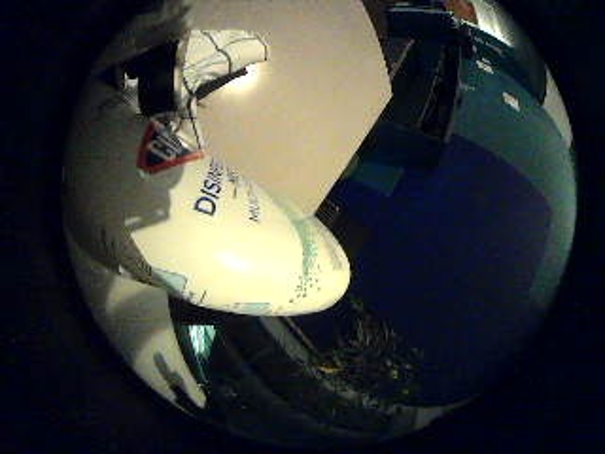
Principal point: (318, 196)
1. hey which is further back, the surface at (286, 190) or the surface at (333, 163)
That would be the surface at (333, 163).
2. In terms of distance from the camera, by what margin does the surface at (337, 146) exceed the surface at (214, 99)?
Roughly 10.2 inches.
3. The surface at (413, 284) is less than 20 inches from camera, true?
No
4. Which is closest to the camera between the surface at (390, 205) and the surface at (339, 82)?
Closer: the surface at (339, 82)
5. Q: distance between the surface at (286, 190) and the surface at (390, 205)?
I get 48.5 inches.
